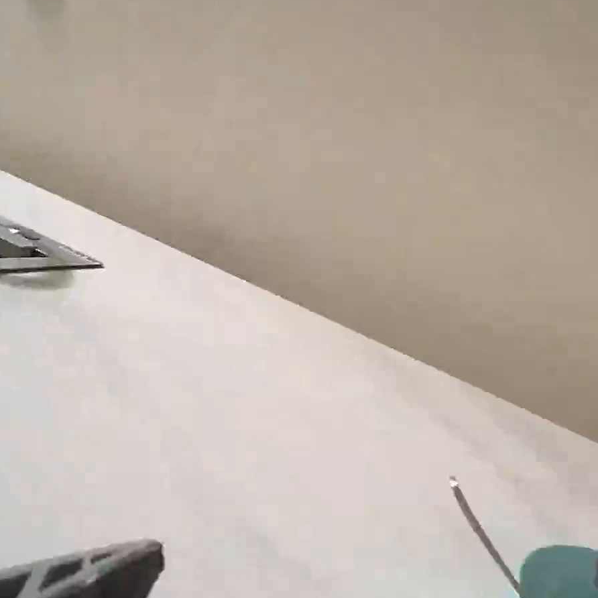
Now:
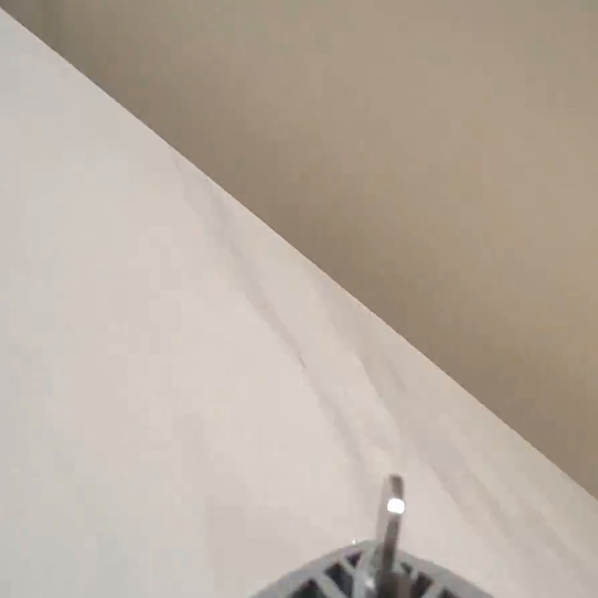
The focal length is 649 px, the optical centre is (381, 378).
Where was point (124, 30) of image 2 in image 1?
[293, 254]
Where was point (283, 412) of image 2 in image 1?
[489, 488]
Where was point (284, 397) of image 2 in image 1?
[486, 480]
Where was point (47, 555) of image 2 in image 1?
[392, 562]
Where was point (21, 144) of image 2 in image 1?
[273, 358]
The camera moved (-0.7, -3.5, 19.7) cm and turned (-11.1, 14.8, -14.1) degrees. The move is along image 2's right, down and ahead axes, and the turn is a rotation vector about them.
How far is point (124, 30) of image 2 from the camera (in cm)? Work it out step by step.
Match in image 1: (293, 254)
Lens distortion: too large to triangulate
Depth ≈ 79.5 cm
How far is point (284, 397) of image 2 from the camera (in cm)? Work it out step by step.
Match in image 1: (486, 480)
Lens distortion: small
Corrected for the turn = (486, 480) rotated by (11.1, -14.8, 14.1) degrees = (306, 355)
Shift in y = 355 − 397 = -42 px
Pixels from centre = 355 − 378 = -23 px
Depth = (focal length × move down − pixels from centre × move ahead) ÷ shift = (649 × (-3.5) − (-23) × 19.7) ÷ (-42) = (-2271.5 − (-453.1)) ÷ (-42) = -1818.4 ÷ (-42) = 43.3 cm
